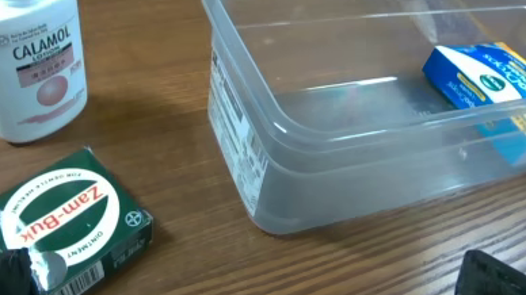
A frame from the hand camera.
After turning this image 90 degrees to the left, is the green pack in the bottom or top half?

Bottom

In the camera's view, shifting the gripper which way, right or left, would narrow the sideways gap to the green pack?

Left

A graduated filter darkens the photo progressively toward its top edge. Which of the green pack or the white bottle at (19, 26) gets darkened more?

The white bottle

